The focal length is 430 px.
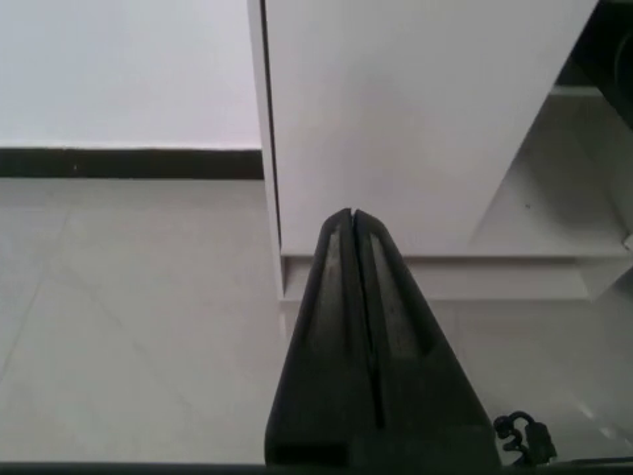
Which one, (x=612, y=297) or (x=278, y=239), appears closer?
(x=278, y=239)

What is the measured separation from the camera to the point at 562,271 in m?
0.570

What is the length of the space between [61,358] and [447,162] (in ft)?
1.561

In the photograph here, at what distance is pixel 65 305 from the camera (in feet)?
1.741

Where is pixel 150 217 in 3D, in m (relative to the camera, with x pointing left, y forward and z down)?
(0.239, 0.612, -0.029)

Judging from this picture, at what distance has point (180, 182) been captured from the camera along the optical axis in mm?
650

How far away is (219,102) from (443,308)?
399 millimetres

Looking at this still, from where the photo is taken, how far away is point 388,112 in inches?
12.43

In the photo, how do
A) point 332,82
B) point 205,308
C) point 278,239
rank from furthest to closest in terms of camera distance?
1. point 205,308
2. point 278,239
3. point 332,82

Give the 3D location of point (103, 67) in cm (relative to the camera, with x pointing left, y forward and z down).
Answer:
(26.1, 52.0, -20.7)

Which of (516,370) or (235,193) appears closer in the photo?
(516,370)

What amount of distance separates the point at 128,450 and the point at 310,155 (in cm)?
35.9

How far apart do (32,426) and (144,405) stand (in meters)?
0.117

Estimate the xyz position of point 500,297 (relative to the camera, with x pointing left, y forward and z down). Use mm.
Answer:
(-241, 559, 79)

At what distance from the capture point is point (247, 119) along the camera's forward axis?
584 mm

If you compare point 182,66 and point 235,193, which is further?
point 235,193

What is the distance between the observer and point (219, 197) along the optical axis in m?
0.635

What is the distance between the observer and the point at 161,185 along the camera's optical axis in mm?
645

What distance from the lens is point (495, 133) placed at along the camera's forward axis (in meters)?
0.334

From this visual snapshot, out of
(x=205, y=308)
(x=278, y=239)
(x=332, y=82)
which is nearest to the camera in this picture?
(x=332, y=82)

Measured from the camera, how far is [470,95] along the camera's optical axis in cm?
30.6

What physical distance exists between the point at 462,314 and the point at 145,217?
456mm

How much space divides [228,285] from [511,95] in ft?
1.291
